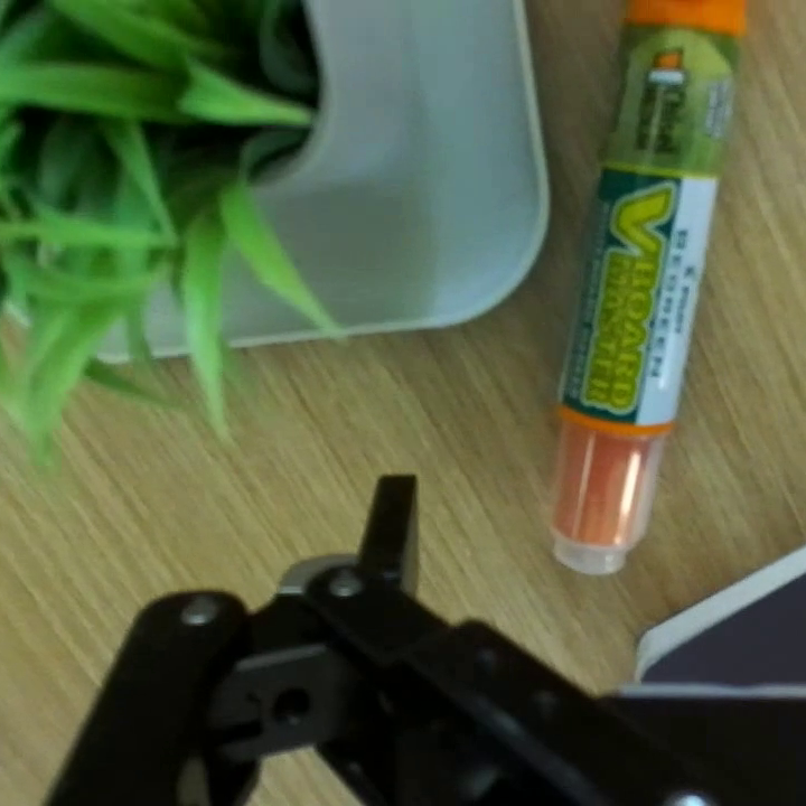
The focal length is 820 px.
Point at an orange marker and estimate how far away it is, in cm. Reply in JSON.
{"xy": [622, 376], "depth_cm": 13.7}
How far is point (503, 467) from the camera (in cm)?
16.8
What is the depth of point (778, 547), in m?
0.17
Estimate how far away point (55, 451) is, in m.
0.18
